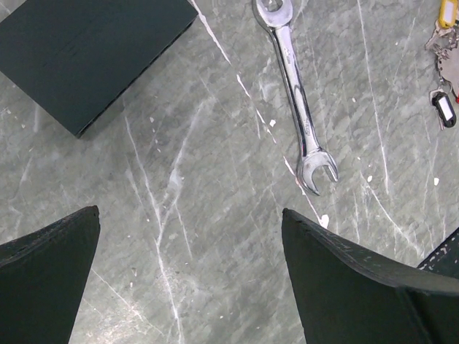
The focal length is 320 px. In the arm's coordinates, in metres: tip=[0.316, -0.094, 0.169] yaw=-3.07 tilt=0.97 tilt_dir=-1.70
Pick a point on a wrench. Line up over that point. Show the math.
Wrench: at (274, 20)
Spot straight below the gripper: (151, 203)
Offset right in the picture ≈ 0.123 m
Offset up in the picture ≈ 0.192 m
Picture right, in the arm's axes = (cos(yaw), sin(yaw)) = (cos(-3.07), sin(-3.07)) = (-0.997, -0.072)
Picture up, in the arm's axes = (-sin(yaw), cos(yaw)) = (0.072, -0.997)
Move = offset right × picture right + offset up × picture up = 0.123 × (-0.997, -0.072) + 0.192 × (0.072, -0.997) = (-0.109, -0.200) m
Goal = tip + move = (0.316, -0.094) + (-0.109, -0.200) = (0.207, -0.294) m
Length of the move = √((-0.109)² + (-0.200)²) = 0.228 m
Lined up already (within 0.02 m)? 0.228 ≥ 0.02, so no
